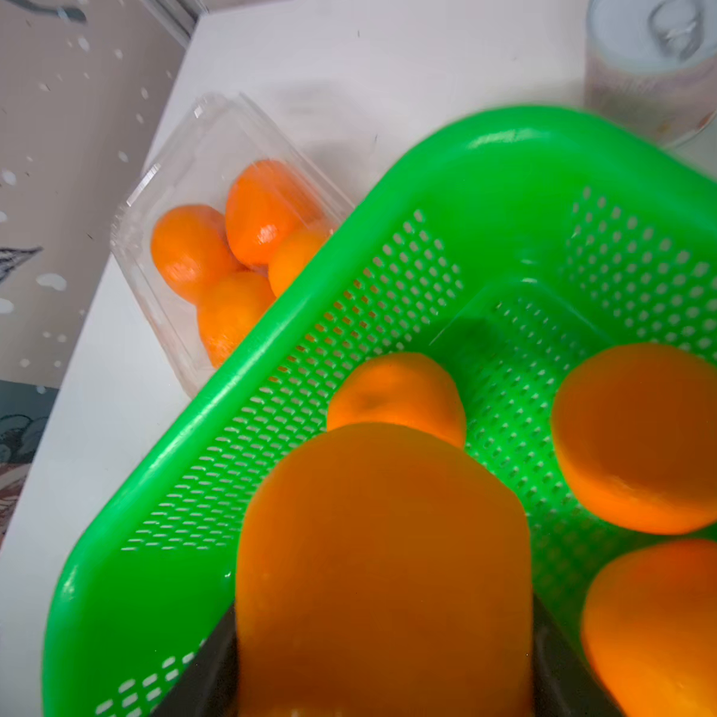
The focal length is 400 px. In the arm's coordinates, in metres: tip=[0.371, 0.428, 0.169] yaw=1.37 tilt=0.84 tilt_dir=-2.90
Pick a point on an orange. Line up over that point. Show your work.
Orange: at (653, 422)
Spot straight below the gripper: (503, 521)
Error right in the image: about 0.071 m
Error up in the image: about 0.043 m
Image right, in the arm's axes = (cos(yaw), sin(yaw)) = (cos(1.37), sin(1.37)) = (0.199, 0.980)
Image up, in the arm's axes = (-sin(yaw), cos(yaw)) = (-0.980, 0.199)
Move = error right * image right + error up * image up = 0.071 * (0.199, 0.980) + 0.043 * (-0.980, 0.199) = (-0.028, 0.078) m
Goal = tip + move = (0.371, 0.428) + (-0.028, 0.078) = (0.343, 0.506) m
Distance to move = sqrt((-0.028)^2 + 0.078^2) = 0.083 m
Lined up before moving (within 0.02 m)? 0.083 >= 0.02, so no
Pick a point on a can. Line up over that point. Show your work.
Can: at (665, 48)
Spot straight below the gripper: (503, 521)
Error right in the image: about 0.099 m
Error up in the image: about 0.206 m
Image right, in the arm's axes = (cos(yaw), sin(yaw)) = (cos(1.37), sin(1.37)) = (0.199, 0.980)
Image up, in the arm's axes = (-sin(yaw), cos(yaw)) = (-0.980, 0.199)
Move = error right * image right + error up * image up = 0.099 * (0.199, 0.980) + 0.206 * (-0.980, 0.199) = (-0.182, 0.138) m
Goal = tip + move = (0.371, 0.428) + (-0.182, 0.138) = (0.189, 0.566) m
Distance to move = sqrt((-0.182)^2 + 0.138^2) = 0.228 m
Lined up before moving (within 0.02 m)? 0.228 >= 0.02, so no
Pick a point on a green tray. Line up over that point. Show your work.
Green tray: at (538, 242)
Spot straight below the gripper: (503, 521)
Error right in the image: about 0.034 m
Error up in the image: about 0.137 m
Image right, in the arm's axes = (cos(yaw), sin(yaw)) = (cos(1.37), sin(1.37)) = (0.199, 0.980)
Image up, in the arm's axes = (-sin(yaw), cos(yaw)) = (-0.980, 0.199)
Move = error right * image right + error up * image up = 0.034 * (0.199, 0.980) + 0.137 * (-0.980, 0.199) = (-0.127, 0.061) m
Goal = tip + move = (0.371, 0.428) + (-0.127, 0.061) = (0.244, 0.489) m
Distance to move = sqrt((-0.127)^2 + 0.061^2) = 0.141 m
Lined up before moving (within 0.02 m)? 0.141 >= 0.02, so no
